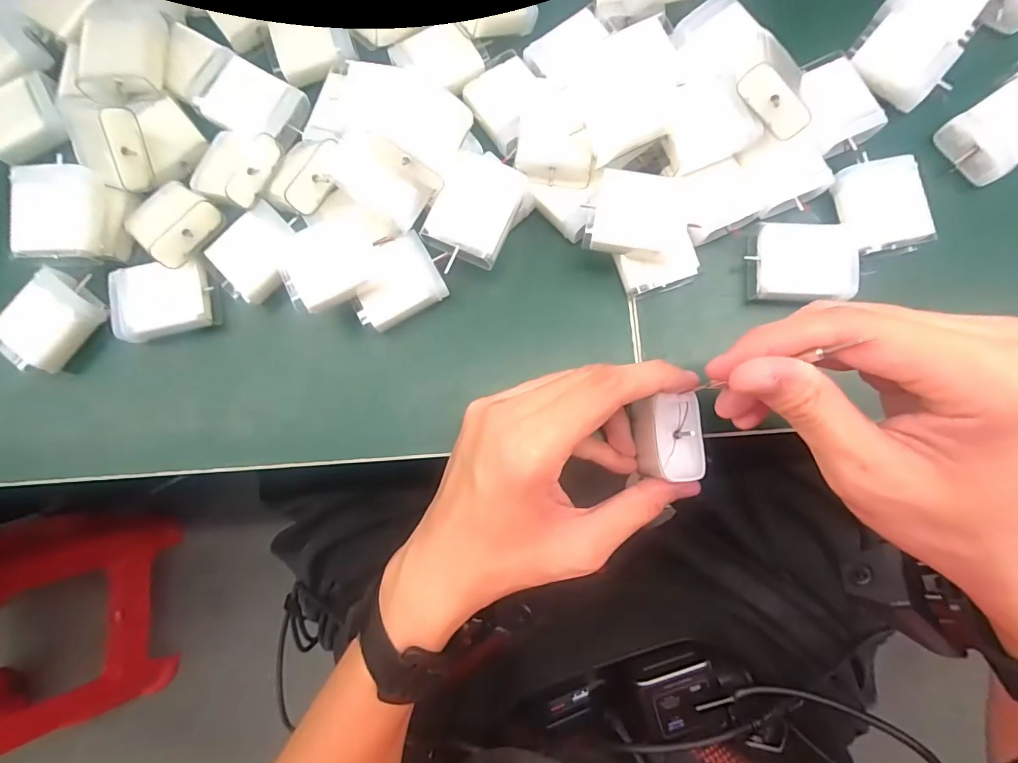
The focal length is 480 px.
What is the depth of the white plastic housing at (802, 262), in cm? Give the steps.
Edges: (744, 258), (860, 258)
Real span: about 6.4 cm
Span in the image = 860 - 744 = 116 px
Distance = focal length * real span / span in the image = 480 * 6.4 / 116 = 26.5 cm
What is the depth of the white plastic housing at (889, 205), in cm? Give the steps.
Edges: (868, 159), (894, 249)
Real span: about 5.2 cm
Span in the image = sqrt((894 - 868)^2 + (249 - 159)^2) = 94 px
Distance = focal length * real span / span in the image = 480 * 5.2 / 94 = 26.6 cm
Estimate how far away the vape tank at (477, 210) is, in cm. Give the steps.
Edges: (494, 156), (442, 249)
Real span: about 5.8 cm
Span in the image = sqrt((494 - 442)^2 + (249 - 156)^2) = 107 px
Distance = focal length * real span / span in the image = 480 * 5.8 / 107 = 26.0 cm
